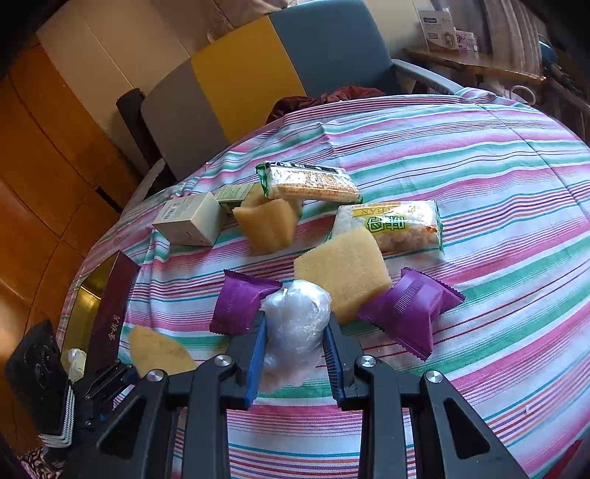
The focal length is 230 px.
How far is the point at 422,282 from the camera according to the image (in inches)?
5.10

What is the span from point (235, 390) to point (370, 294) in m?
0.10

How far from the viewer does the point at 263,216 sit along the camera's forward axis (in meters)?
0.20

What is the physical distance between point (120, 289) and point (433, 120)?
57.5 cm

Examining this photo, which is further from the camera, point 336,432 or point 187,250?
point 187,250

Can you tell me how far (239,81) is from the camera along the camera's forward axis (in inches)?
26.29

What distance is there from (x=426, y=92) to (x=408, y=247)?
1181mm

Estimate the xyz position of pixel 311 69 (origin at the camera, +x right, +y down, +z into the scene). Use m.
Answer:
(0.065, -0.692, 0.618)

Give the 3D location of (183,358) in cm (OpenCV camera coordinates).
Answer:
(-8.2, 7.6, 14.2)

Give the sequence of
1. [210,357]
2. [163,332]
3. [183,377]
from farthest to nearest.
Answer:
[163,332] > [210,357] > [183,377]

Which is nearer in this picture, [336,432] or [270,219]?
[336,432]

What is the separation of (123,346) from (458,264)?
41.9cm

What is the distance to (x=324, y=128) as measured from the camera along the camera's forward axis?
1.095 feet

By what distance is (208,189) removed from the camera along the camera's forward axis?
37.1 centimetres

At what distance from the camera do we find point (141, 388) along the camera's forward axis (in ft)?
0.18

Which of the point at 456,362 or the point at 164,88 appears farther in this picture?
the point at 164,88

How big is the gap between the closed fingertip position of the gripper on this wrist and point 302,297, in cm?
2.6

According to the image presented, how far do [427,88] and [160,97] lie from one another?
4.281 ft

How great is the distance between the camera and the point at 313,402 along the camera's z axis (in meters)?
0.14

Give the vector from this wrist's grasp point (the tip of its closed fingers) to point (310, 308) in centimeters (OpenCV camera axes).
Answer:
(0.7, -1.2, -2.2)

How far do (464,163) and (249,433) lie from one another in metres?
0.36

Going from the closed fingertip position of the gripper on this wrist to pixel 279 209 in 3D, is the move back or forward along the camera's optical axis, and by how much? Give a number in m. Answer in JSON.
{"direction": "forward", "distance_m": 0.074}

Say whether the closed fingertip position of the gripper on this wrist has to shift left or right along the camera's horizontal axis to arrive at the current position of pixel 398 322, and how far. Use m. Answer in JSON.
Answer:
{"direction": "right", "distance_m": 0.062}

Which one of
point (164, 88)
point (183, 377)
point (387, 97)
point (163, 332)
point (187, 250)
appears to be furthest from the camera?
point (164, 88)

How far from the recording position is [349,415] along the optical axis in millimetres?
122

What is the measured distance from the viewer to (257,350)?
8.9 cm

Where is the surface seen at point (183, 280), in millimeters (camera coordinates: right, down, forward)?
(-139, 29, 263)
